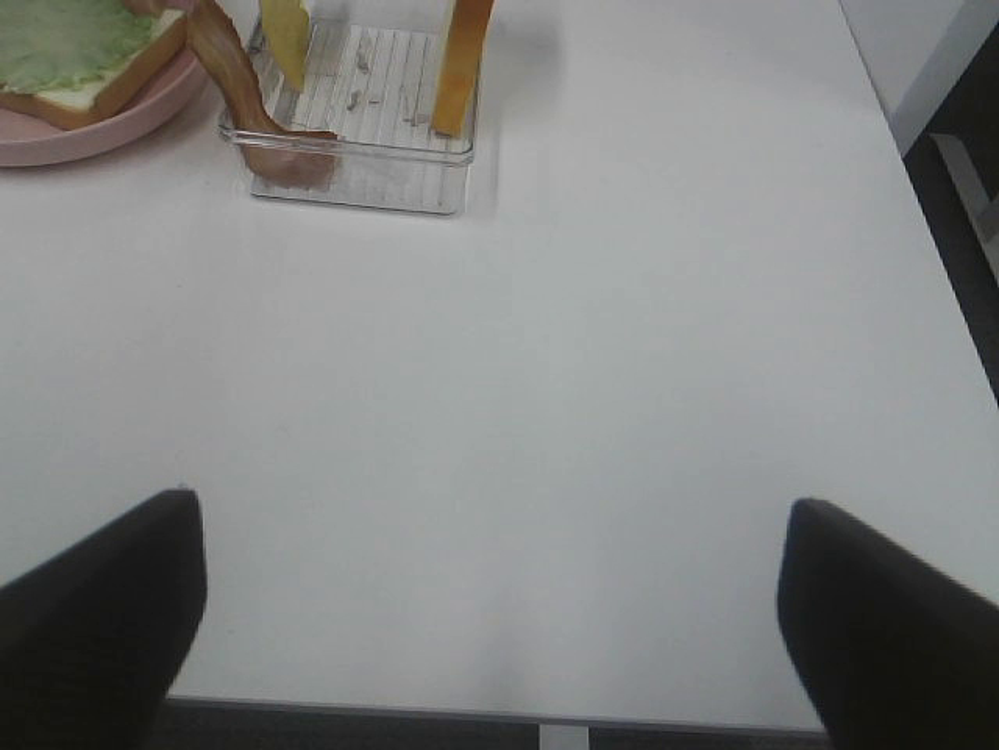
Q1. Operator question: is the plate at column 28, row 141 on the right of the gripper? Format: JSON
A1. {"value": false}

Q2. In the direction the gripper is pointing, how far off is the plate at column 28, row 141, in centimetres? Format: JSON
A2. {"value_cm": 32.4}

